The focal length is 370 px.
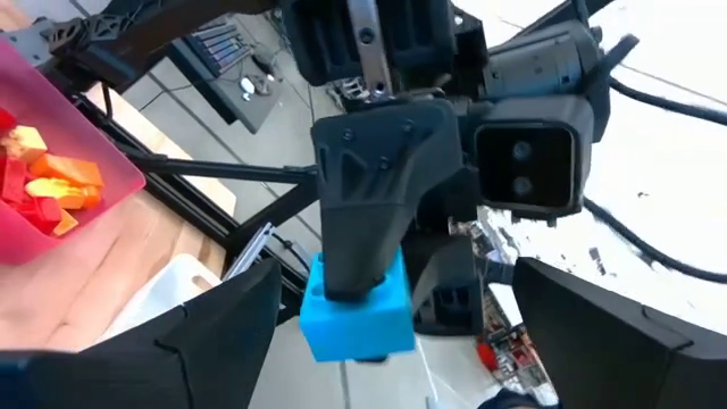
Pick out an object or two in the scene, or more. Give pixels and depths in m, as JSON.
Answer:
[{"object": "brick", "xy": [358, 312], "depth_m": 0.103}]

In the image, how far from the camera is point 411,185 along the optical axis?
129 millimetres

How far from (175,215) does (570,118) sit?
2.104ft

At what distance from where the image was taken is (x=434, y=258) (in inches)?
6.14

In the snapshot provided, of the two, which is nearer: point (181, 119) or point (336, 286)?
point (336, 286)

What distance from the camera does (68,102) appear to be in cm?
47.9

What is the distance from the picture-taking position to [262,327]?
0.092 meters

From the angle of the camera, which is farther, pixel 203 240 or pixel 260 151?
pixel 260 151

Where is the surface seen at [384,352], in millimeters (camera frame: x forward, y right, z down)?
(108, 5, 43)

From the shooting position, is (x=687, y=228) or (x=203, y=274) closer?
(x=203, y=274)

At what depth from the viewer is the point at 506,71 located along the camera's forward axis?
0.698 ft

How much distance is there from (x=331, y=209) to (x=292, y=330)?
87.79 inches

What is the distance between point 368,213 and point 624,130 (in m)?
4.091

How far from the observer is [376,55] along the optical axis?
0.141 metres

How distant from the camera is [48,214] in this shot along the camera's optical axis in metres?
0.375

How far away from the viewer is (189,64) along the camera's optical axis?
91.8 centimetres

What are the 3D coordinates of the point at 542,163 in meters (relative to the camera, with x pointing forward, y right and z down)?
(0.165, 0.079, -0.020)

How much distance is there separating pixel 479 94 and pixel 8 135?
0.535 m
